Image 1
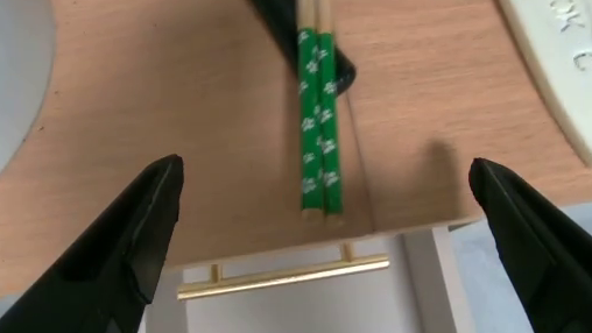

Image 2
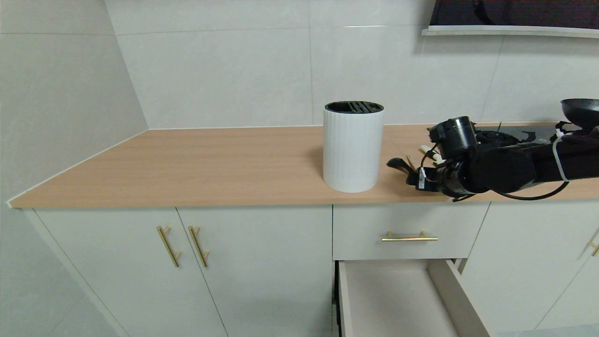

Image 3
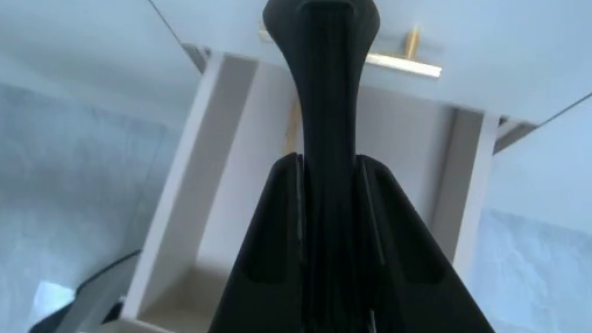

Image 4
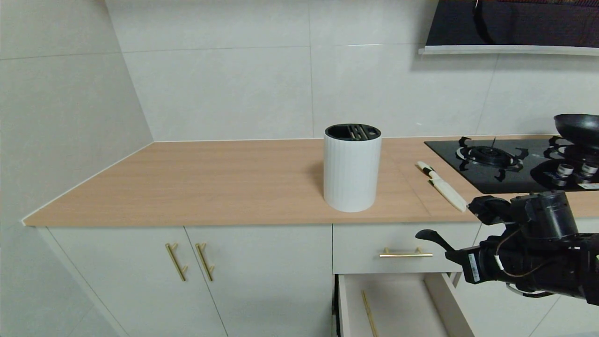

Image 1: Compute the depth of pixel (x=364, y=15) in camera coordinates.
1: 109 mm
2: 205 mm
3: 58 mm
2

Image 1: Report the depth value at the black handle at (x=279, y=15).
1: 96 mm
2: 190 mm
2

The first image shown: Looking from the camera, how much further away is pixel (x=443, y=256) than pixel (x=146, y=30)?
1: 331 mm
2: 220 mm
2

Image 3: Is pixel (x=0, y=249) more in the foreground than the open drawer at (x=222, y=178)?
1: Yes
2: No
2

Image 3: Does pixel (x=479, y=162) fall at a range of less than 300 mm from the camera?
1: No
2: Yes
1

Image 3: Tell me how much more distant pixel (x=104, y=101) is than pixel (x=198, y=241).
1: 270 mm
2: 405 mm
1

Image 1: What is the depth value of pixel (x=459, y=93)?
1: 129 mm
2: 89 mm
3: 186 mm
3

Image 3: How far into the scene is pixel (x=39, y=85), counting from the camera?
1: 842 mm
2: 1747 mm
1

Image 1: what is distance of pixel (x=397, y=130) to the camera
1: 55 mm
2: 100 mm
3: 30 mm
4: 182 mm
4

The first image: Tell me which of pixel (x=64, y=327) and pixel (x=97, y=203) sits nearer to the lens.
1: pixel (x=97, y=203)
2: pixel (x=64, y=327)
2

